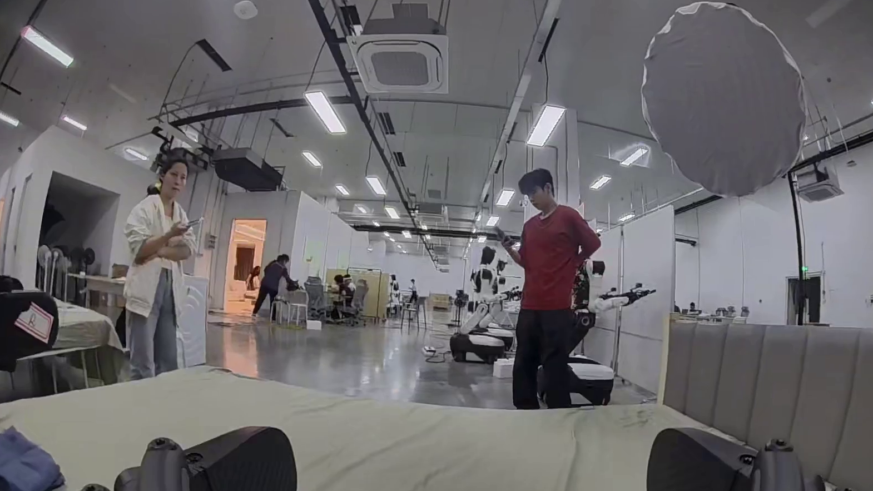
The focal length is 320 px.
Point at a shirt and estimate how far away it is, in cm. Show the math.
Position in the image: (561, 240)
Opposite edges: (559, 206), (559, 309)
Span in the image = 309 - 206 = 103 px
Actual span ≈ 68.4 cm
Distance from the camera = focal length × actual span / span in the image = 320 × 68.4 / 103 = 212.5 cm
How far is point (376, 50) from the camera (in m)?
2.617
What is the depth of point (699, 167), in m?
1.115
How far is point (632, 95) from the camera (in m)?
5.251
